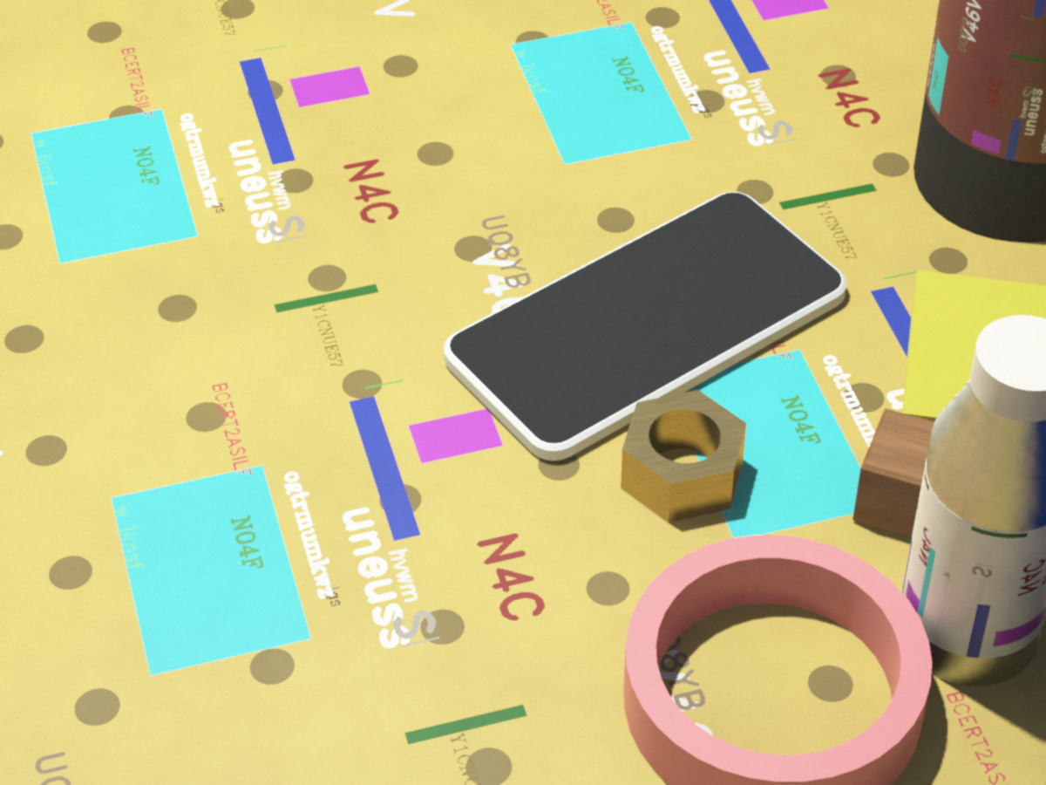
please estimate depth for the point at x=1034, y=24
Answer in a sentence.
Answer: The distance from the camera to the point at x=1034, y=24 is 0.813 meters.
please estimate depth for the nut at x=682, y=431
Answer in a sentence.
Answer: The distance from the camera to the nut at x=682, y=431 is 0.809 meters.
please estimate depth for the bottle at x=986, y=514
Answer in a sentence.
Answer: The distance from the camera to the bottle at x=986, y=514 is 0.686 meters.
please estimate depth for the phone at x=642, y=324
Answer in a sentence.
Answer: The distance from the camera to the phone at x=642, y=324 is 0.846 meters.
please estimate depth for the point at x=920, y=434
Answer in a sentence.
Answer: The distance from the camera to the point at x=920, y=434 is 0.780 meters.
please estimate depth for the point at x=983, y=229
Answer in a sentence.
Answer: The distance from the camera to the point at x=983, y=229 is 0.886 meters.
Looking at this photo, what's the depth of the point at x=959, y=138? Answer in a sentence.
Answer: The point at x=959, y=138 has a depth from the camera of 0.865 meters.
